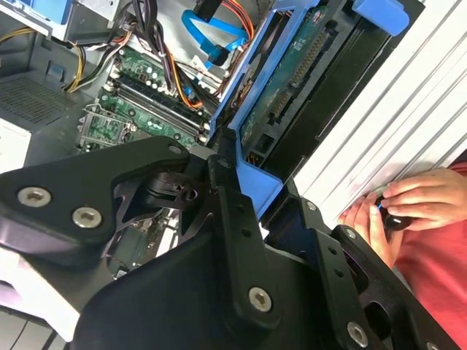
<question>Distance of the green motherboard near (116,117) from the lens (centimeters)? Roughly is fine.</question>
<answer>43 centimeters</answer>
